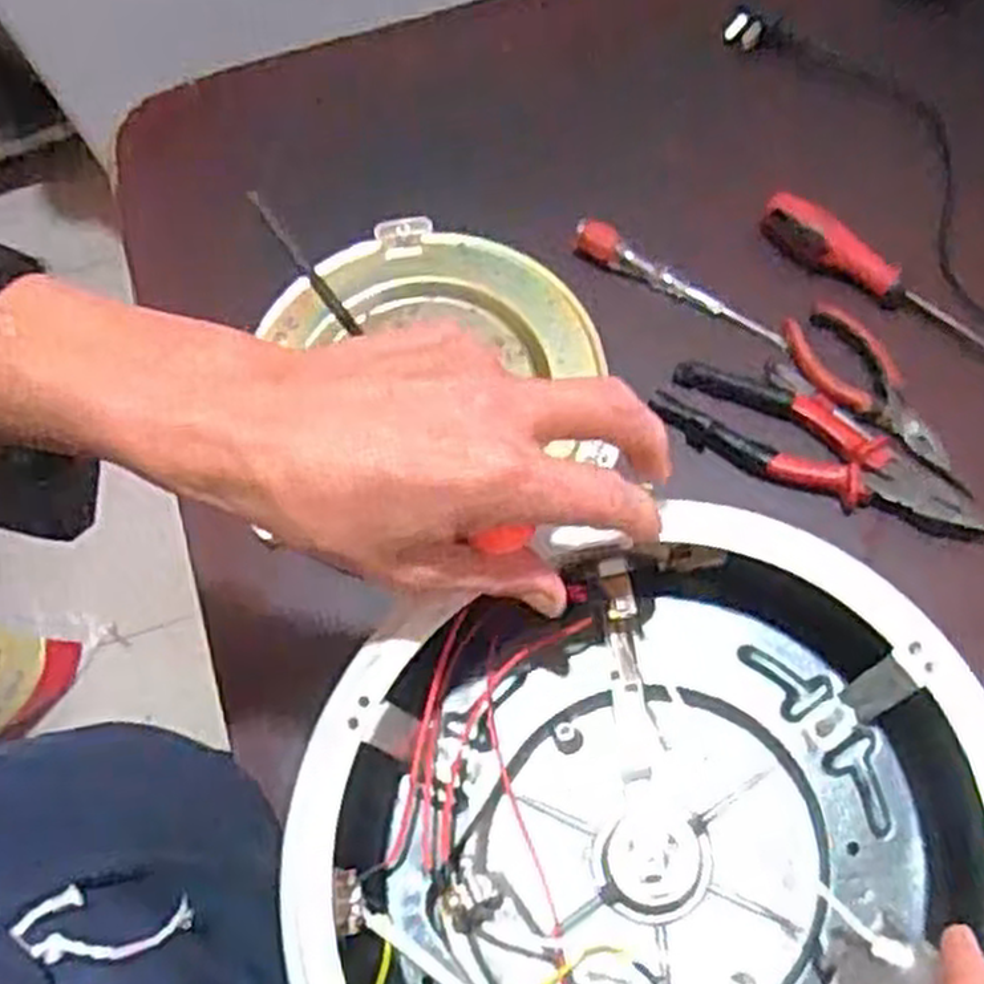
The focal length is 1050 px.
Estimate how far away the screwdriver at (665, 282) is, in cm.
69.5
